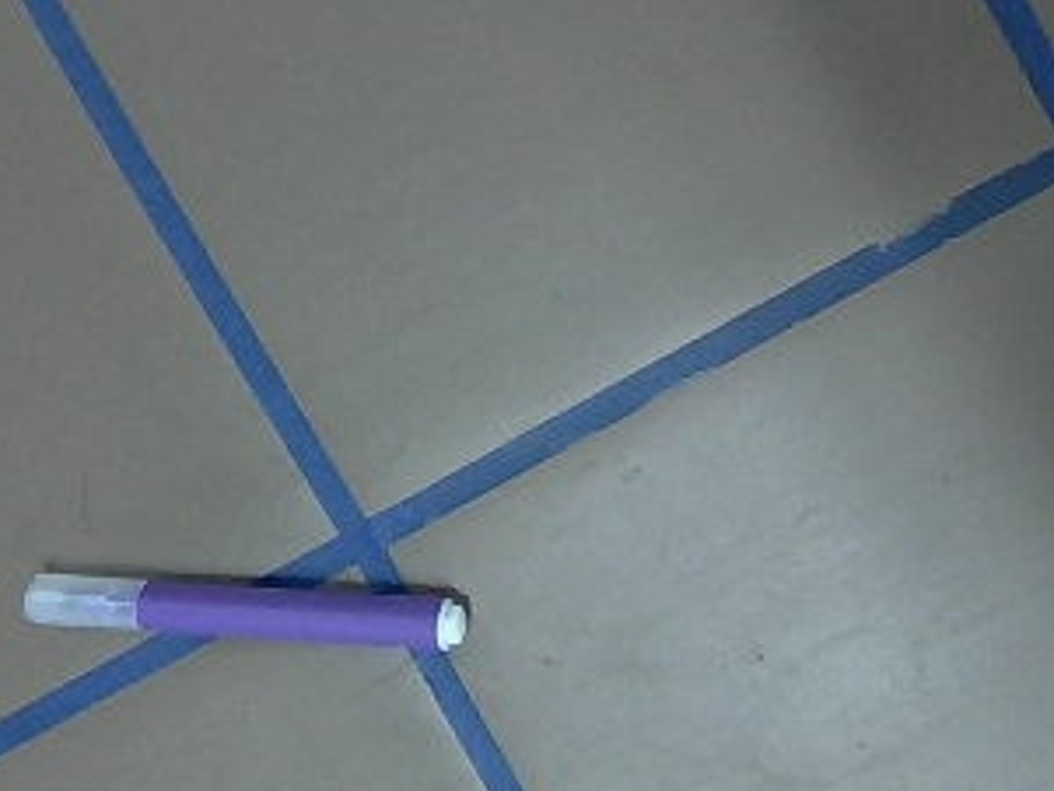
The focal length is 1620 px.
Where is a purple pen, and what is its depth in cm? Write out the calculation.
Location: (61, 600)
Opposite edges: (25, 600), (466, 622)
Span in pixels = sqrt((466 - 25)**2 + (622 - 600)**2) = 442 px
True span ~ 12.6 cm
Distance = focal length * true span / span in pixels = 1620 * 12.6 / 442 = 46.2 cm
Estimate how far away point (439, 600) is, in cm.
44.9
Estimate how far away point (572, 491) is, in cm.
44.8
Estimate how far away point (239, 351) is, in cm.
44.5
